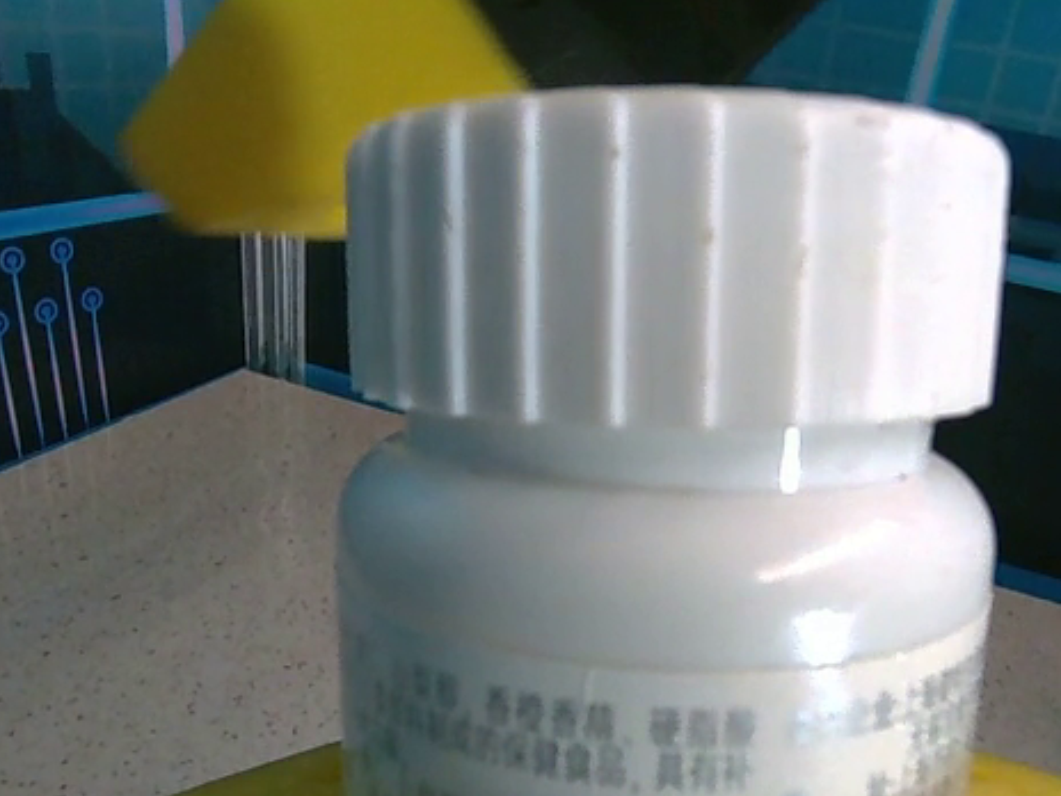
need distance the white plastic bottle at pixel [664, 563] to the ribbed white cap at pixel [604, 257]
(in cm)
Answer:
1.7 centimeters
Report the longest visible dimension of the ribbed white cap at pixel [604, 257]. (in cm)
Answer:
4.4 centimeters
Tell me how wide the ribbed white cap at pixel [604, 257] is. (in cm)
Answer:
1.8 centimeters
